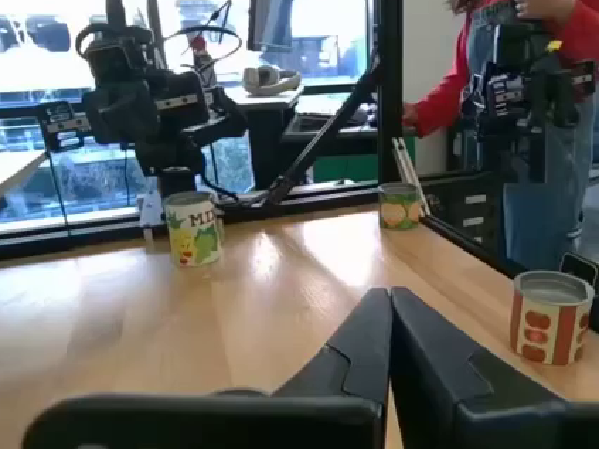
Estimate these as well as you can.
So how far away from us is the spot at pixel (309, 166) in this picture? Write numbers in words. Thirty inches.
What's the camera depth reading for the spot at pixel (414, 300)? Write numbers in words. Four inches.
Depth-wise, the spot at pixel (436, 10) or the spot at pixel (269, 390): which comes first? The spot at pixel (269, 390).
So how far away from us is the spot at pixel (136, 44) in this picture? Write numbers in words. Twenty-two inches.
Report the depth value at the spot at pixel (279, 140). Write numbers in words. Fifty-two inches.
